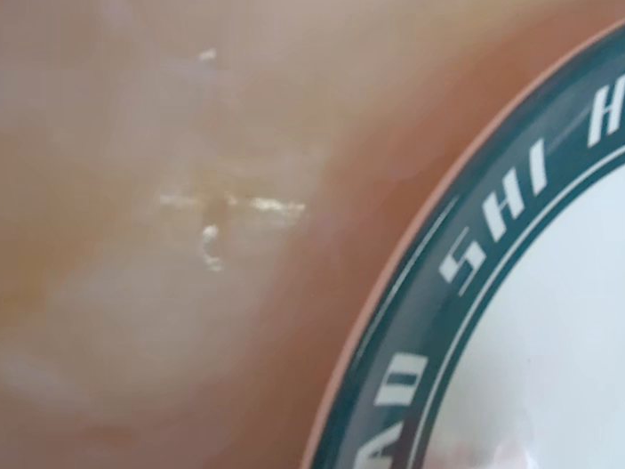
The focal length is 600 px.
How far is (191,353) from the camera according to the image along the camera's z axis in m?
0.09

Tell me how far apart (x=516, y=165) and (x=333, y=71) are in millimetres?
31

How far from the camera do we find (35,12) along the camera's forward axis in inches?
3.09

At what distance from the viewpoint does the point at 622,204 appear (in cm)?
10.7

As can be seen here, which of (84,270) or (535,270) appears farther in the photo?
(535,270)

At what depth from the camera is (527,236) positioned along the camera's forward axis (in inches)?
3.95

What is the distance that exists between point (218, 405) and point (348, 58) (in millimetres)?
52

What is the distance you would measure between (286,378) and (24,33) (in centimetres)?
5.6

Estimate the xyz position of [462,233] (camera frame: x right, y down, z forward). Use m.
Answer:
(0.023, 0.000, 0.088)

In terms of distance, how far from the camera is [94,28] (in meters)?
0.08

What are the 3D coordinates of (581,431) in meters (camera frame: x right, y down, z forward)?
(0.057, 0.039, 0.118)

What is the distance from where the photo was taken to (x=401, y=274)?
8.4 cm

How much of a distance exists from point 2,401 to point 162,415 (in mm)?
19

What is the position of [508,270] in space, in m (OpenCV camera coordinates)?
(0.035, 0.006, 0.102)

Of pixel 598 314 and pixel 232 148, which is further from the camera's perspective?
pixel 598 314

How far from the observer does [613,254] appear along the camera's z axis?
11.0cm

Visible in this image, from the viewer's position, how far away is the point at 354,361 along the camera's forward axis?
0.08m

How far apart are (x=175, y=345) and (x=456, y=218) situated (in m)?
0.04

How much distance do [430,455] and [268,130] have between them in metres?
0.06

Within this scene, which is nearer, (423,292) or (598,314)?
(423,292)

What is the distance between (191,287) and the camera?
89 millimetres
